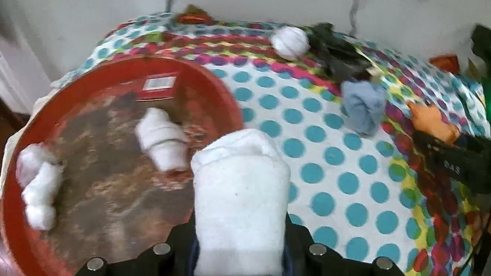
At what distance from the camera does the dotted cloth appear?
Answer: 20.4 cm
closer one? the white sock roll / the black bag
Answer: the white sock roll
How much jaw opening does the rolled white sock at (x=164, y=138) require?
Answer: 4.2 cm
Let me know the depth of the white sock ball.
Answer: 29.3 cm
How much distance separates the camera from the blue sock at (x=363, y=107)?
Answer: 21.1 cm
